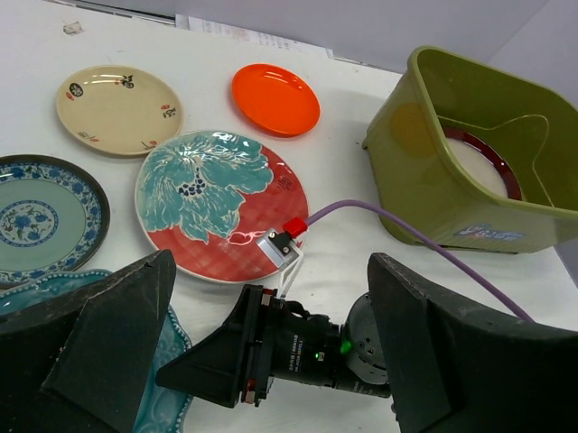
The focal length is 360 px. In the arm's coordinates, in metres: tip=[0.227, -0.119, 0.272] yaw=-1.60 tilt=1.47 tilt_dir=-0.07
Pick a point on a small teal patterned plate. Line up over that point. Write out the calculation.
Small teal patterned plate: at (55, 212)
Going straight down, the gripper lands at: (178, 365)
Gap right in the picture ~ -0.152 m
Gap up in the picture ~ 0.140 m
Picture right, in the arm's axes = (cos(yaw), sin(yaw)) = (cos(-1.60), sin(-1.60)) = (-0.029, -1.000)
Picture up, in the arm's axes = (-sin(yaw), cos(yaw)) = (1.000, -0.029)
Move = gap right * picture right + gap up * picture up = -0.152 * (-0.029, -1.000) + 0.140 * (1.000, -0.029) = (0.144, 0.148) m
New position = tip + move = (0.227, -0.119) + (0.144, 0.148) = (0.371, 0.029) m
Length of the move = sqrt(0.144**2 + 0.148**2) = 0.206 m
Already lined up (within 0.02 m)? 0.206 >= 0.02, so no
